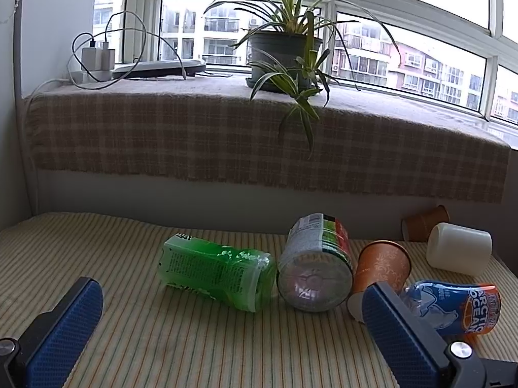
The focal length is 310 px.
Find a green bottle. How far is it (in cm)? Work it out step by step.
Location: (216, 271)
Edge pixels: (159, 257), (273, 286)
Span in the image = √((273 - 159)² + (286 - 257)²) = 118 px
Actual span ≈ 12.4 cm
Depth = focal length × actual span / span in the image = 310 × 12.4 / 118 = 32.6 cm
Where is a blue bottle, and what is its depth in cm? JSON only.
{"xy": [452, 309], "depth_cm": 24.8}
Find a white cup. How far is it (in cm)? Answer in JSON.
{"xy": [458, 245], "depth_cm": 36.2}
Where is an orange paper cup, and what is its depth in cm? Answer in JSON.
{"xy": [380, 270], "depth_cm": 30.5}
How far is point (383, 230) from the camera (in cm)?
51.1
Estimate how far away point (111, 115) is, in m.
0.445
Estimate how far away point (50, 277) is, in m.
0.326
